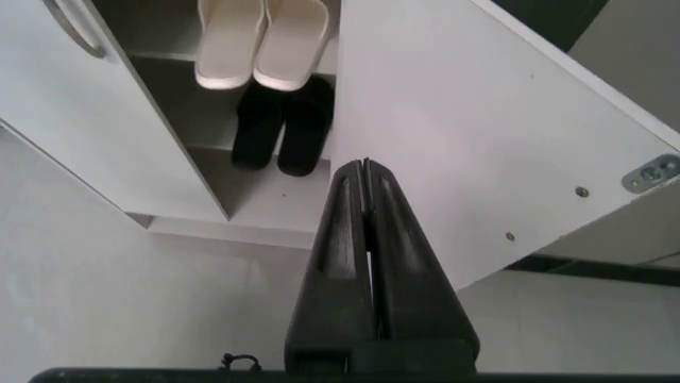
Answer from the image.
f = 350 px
(1) Checking: how far is pixel (550, 329) from my camera right now, in centimeters? Answer in a sentence.
Solution: That's 97.1 cm.
(2) Which one's further back, pixel (277, 63) or pixel (270, 273)? Answer in a sentence.
Solution: My answer is pixel (270, 273).
(3) Estimate how far pixel (23, 160) lies from pixel (270, 273) in the physical scene. Measure in centimeters. Tell me briefly.
Solution: Looks like 88.3 cm.
(4) nearer the camera? pixel (23, 160) or pixel (270, 119)
Tell me briefly.
Solution: Closer: pixel (270, 119)
(5) Is pixel (403, 114) less than 20 cm away from where the picture was taken? Reply YES or NO.
Solution: NO
